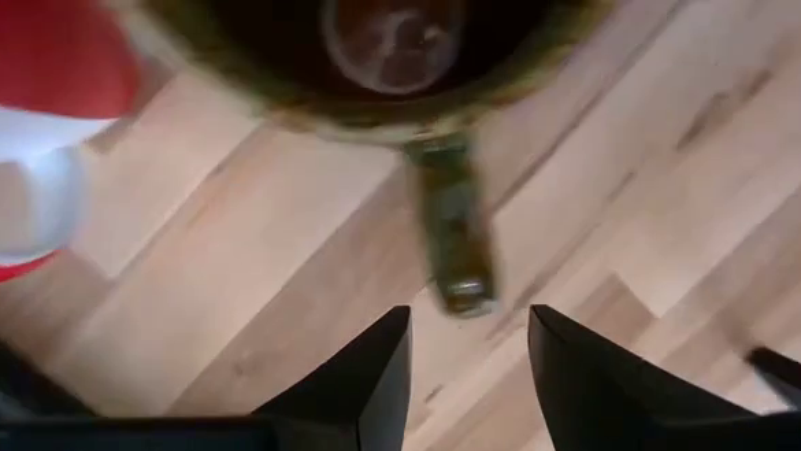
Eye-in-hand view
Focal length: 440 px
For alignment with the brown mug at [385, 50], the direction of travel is left.
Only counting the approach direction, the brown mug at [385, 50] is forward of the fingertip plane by 0.100 m.
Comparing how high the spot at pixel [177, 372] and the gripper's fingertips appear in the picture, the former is lower.
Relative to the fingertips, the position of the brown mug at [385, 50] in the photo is higher.
